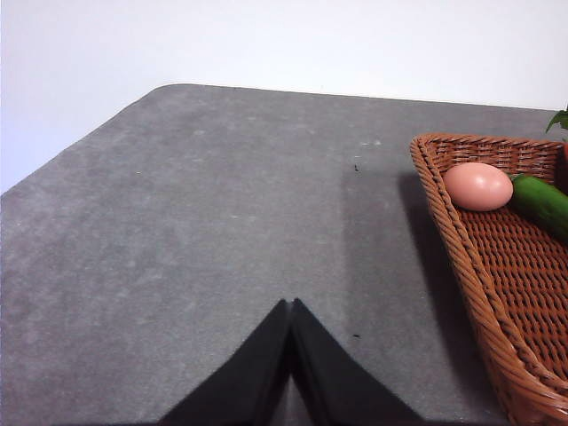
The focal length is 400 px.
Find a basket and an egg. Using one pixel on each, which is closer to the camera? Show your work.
Basket: pixel (509, 265), depth ≈ 31.4 cm
Egg: pixel (477, 186), depth ≈ 35.7 cm
Depths: 31.4 < 35.7
Answer: basket
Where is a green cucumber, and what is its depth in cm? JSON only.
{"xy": [539, 200], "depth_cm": 34.7}
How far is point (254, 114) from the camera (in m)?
0.615
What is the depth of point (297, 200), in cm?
40.9
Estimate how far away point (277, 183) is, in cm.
43.6
